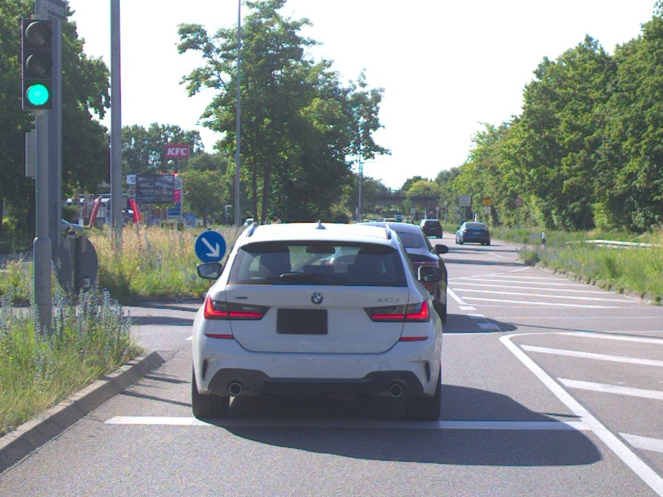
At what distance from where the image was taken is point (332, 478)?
417 inches

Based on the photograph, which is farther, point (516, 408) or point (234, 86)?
point (234, 86)

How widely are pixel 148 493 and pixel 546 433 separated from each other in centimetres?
374

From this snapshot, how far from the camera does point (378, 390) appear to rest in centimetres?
1216

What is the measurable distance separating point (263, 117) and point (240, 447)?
6467 cm

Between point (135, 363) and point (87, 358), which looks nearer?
point (87, 358)

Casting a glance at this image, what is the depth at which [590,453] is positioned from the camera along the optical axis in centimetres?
1189

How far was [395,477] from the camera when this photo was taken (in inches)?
418

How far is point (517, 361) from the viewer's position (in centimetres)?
1935

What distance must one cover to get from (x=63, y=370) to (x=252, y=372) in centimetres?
287

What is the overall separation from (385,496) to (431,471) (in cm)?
111

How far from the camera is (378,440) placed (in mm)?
12412

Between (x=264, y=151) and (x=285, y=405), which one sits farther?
(x=264, y=151)

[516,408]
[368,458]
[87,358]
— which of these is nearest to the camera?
[368,458]

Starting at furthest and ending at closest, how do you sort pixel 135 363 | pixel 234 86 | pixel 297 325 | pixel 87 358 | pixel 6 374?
pixel 234 86
pixel 135 363
pixel 87 358
pixel 6 374
pixel 297 325

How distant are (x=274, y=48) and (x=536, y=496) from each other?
6605 cm

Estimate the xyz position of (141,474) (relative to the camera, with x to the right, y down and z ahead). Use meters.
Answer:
(-1.11, 1.31, 10.69)

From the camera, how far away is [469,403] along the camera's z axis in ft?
48.8

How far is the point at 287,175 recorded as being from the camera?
7666 cm

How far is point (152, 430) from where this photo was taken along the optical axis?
41.8 ft

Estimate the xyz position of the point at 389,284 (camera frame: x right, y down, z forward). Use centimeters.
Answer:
(39, 24, 1229)

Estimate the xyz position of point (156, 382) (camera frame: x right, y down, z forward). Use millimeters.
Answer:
(-1561, 1183, 16398)

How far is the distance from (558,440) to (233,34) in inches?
2600
